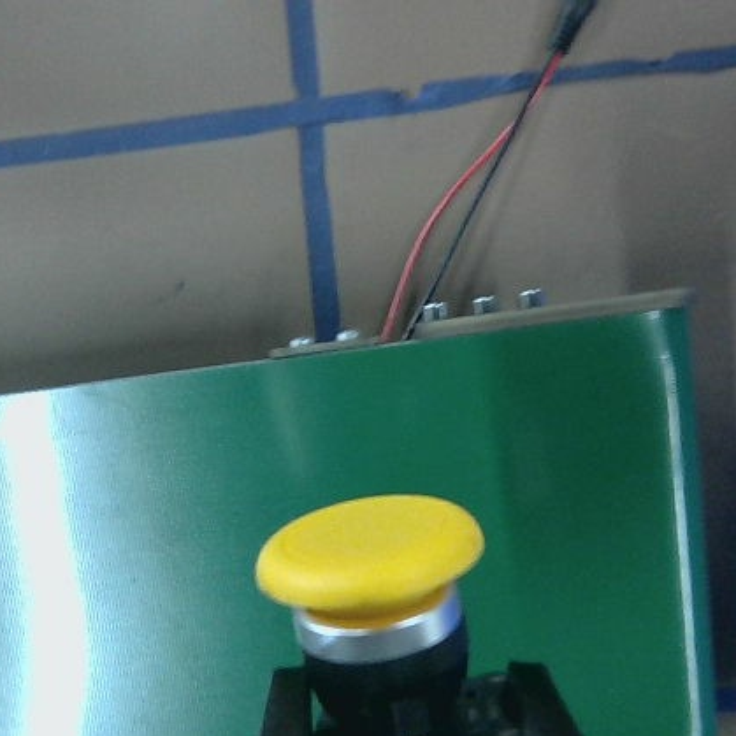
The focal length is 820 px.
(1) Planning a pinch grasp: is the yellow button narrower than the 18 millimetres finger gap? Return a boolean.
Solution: false
